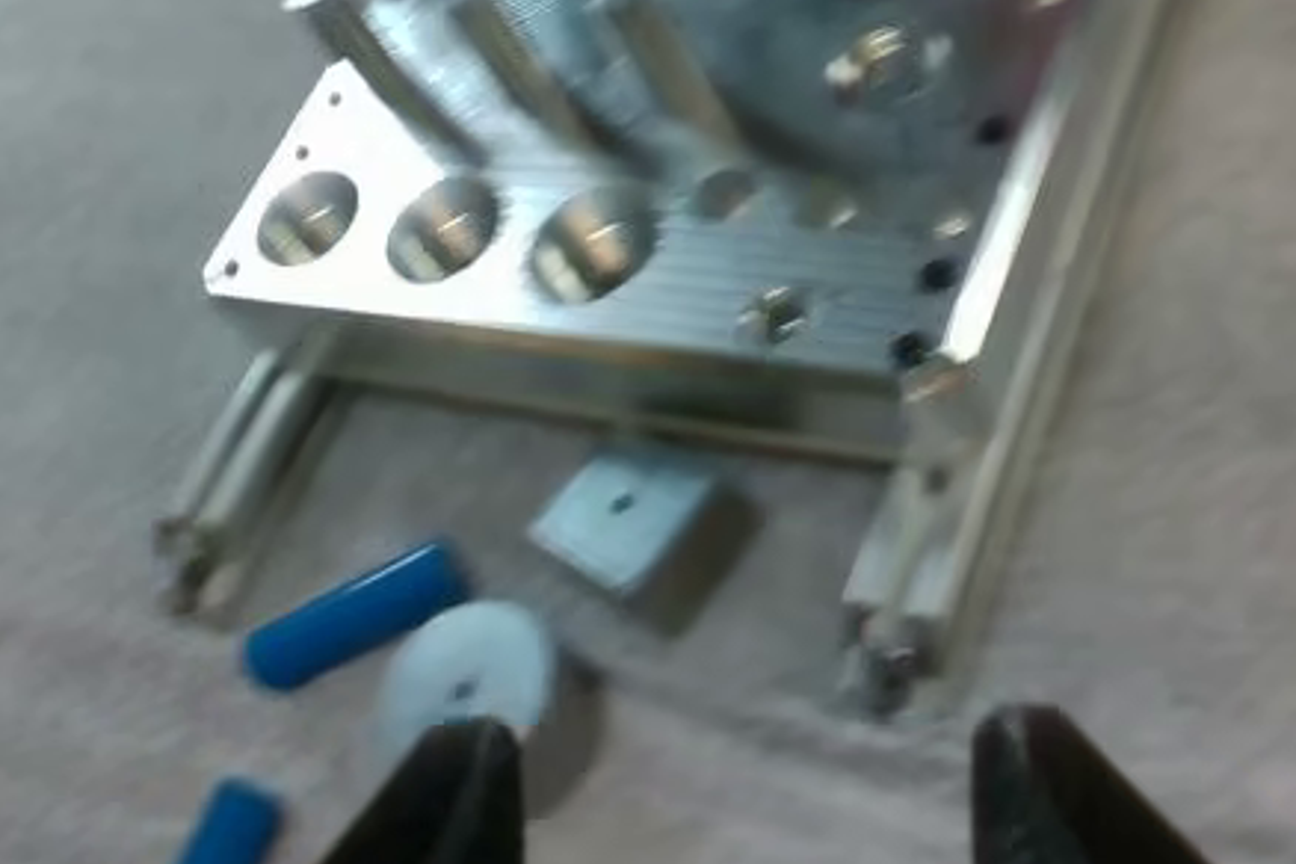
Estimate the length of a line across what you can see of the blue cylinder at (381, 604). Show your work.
True size ≈ 6.9 cm
Edge pixels: (244, 673), (464, 563)
Size in the image = sqrt((464 - 244)^2 + (673 - 563)^2) = 246 px
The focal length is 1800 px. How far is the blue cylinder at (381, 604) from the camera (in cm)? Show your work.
Depth = focal length * true size / size in the image = 1800 * 6.9 / 246 = 50.5 cm
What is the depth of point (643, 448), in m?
0.473
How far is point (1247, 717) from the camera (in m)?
0.397
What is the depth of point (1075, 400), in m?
0.462
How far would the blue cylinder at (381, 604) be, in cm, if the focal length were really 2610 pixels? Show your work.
Depth = focal length * true size / size in the image = 2610 * 6.9 / 246 = 73.2 cm
